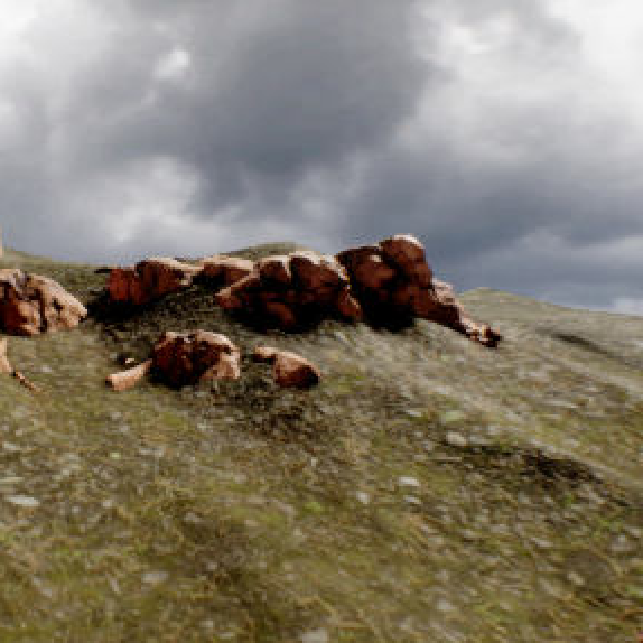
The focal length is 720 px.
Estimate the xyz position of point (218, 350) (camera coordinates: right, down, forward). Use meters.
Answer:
(-7.62, 2.12, 50.86)

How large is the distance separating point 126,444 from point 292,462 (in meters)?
9.56

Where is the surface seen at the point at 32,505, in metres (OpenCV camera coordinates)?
(-14.07, 8.99, 33.13)

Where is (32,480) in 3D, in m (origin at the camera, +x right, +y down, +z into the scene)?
(-14.85, 8.23, 34.91)

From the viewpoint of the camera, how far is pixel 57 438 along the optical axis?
130 feet

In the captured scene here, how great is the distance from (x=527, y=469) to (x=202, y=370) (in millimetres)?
21049

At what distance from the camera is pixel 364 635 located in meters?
28.7

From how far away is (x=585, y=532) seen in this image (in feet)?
132

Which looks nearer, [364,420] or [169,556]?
[169,556]

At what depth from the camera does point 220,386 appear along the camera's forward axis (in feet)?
159

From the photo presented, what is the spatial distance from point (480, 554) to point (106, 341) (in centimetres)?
3213

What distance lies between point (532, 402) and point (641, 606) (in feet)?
67.9

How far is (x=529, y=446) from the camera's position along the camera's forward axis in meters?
46.2

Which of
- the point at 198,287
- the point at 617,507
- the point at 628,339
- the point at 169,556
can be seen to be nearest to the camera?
the point at 169,556

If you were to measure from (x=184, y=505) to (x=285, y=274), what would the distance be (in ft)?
85.3

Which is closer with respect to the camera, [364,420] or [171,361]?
[364,420]

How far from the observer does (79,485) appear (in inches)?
1404

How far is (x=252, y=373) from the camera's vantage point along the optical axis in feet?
162

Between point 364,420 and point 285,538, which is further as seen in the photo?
point 364,420

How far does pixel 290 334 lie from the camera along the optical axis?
181 ft

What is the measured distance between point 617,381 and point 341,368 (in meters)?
24.2

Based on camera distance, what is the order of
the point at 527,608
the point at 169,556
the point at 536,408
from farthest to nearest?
the point at 536,408 → the point at 527,608 → the point at 169,556

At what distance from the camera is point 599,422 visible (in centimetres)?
5357
